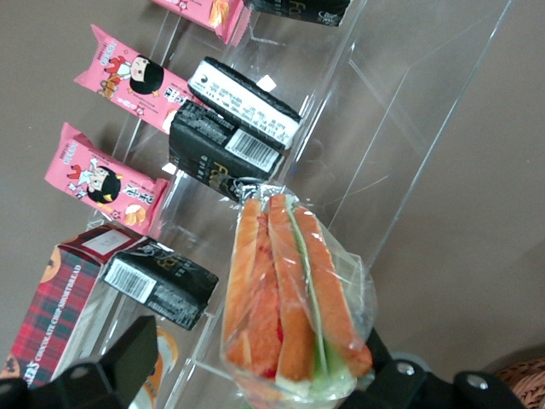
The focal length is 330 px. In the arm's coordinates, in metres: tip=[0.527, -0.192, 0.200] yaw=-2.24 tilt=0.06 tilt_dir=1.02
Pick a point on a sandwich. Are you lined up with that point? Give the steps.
Sandwich: at (289, 298)
Where the gripper would land: (255, 317)
Offset right in the image ≈ 0.017 m
Offset up in the image ≈ 0.021 m
Image right, in the arm's axes = (cos(yaw), sin(yaw)) = (cos(-2.24), sin(-2.24)) = (-0.620, -0.784)
Image up, in the arm's axes = (-sin(yaw), cos(yaw)) = (0.784, -0.620)
Move = offset right × image right + offset up × image up = 0.017 × (-0.620, -0.784) + 0.021 × (0.784, -0.620) = (0.006, -0.026) m
Goal = tip + move = (0.527, -0.192) + (0.006, -0.026) = (0.533, -0.218) m
Distance to move = √(0.006² + (-0.026)²) = 0.027 m
Lined up (within 0.02 m)? 0.027 ≥ 0.02, so no
